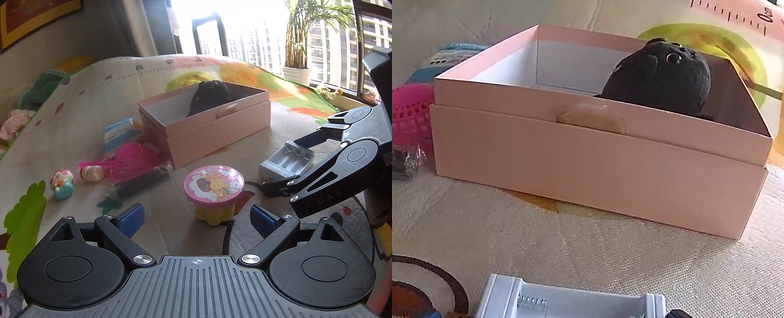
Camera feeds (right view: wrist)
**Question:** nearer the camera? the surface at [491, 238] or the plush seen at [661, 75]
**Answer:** surface at [491, 238]

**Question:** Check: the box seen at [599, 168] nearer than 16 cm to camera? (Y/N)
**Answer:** N

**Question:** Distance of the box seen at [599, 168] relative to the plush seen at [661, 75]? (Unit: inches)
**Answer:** 3.7

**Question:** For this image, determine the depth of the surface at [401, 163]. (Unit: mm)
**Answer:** 227

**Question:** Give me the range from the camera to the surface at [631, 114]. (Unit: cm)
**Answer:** 19.9

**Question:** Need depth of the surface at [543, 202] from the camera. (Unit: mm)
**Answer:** 230

